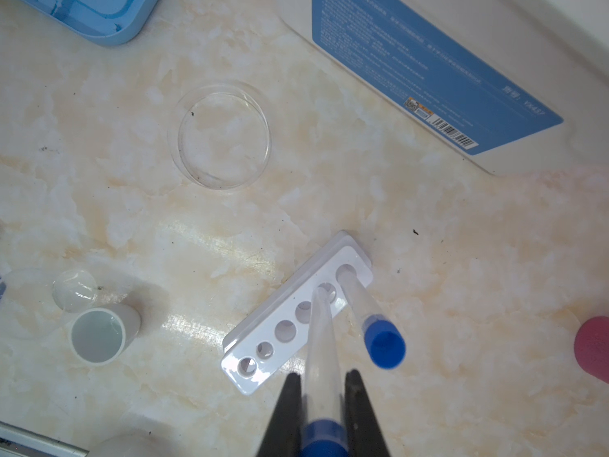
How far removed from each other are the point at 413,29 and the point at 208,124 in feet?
0.625

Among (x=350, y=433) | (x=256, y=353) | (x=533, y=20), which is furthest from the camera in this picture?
(x=256, y=353)

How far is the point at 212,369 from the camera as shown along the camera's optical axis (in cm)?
27.2

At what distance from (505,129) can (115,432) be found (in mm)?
421

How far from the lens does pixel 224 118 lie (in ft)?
0.888

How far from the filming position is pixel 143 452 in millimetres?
261

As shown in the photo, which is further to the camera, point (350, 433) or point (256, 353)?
point (256, 353)

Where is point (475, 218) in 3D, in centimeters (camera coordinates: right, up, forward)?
(17.7, 1.0, 27.5)

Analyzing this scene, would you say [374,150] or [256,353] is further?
[374,150]

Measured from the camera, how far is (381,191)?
273 mm

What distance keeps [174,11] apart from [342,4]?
0.577 ft

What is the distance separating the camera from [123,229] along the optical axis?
27.0cm

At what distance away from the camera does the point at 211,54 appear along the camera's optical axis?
0.270m

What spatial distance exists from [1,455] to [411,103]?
48.4cm

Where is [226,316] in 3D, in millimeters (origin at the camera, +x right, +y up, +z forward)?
(-75, -81, 272)

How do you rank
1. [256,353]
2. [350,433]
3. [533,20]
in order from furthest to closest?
[256,353] → [533,20] → [350,433]

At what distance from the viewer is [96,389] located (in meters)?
0.271

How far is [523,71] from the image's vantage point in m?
0.146

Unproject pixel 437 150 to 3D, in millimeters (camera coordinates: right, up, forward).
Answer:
(137, 74, 274)

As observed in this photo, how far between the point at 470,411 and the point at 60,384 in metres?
0.407

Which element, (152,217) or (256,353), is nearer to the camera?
(256,353)

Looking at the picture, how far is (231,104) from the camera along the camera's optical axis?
271 mm

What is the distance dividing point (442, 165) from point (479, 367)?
201 mm
